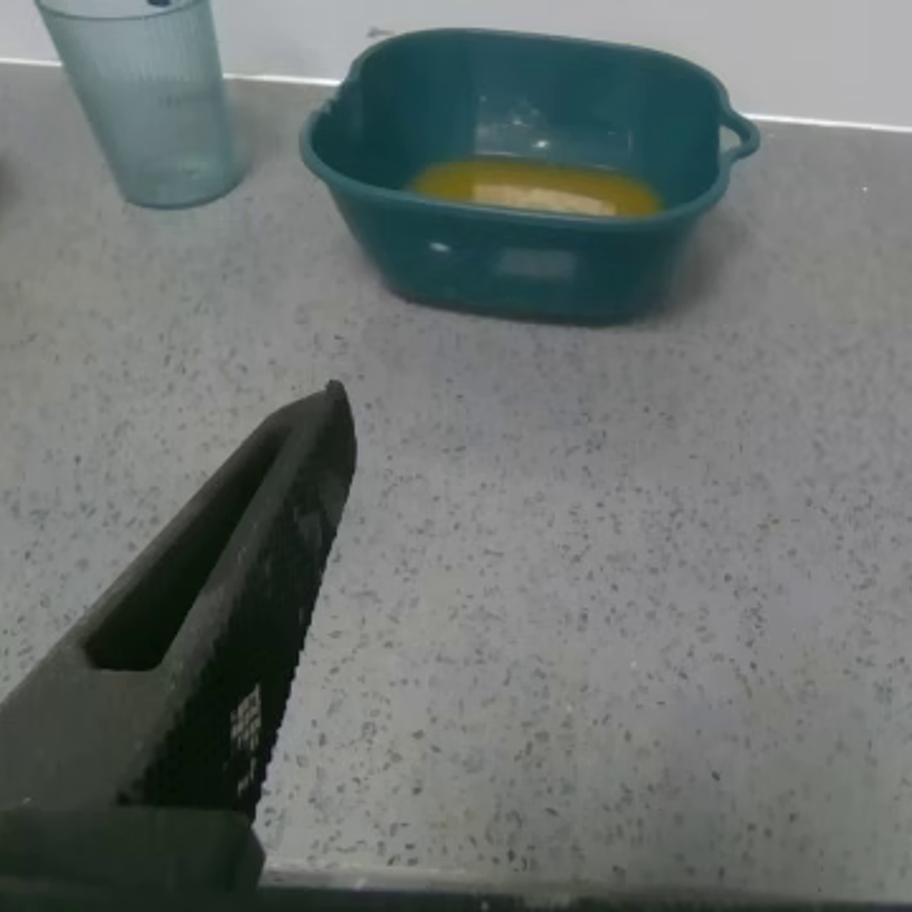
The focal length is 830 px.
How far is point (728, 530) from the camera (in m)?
0.344
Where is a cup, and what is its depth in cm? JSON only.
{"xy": [150, 95], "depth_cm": 44.0}
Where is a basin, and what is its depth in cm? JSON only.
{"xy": [525, 254], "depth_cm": 37.9}
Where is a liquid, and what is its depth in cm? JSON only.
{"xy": [533, 186], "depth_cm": 51.9}
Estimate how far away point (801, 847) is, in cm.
25.7
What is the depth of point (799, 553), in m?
0.339
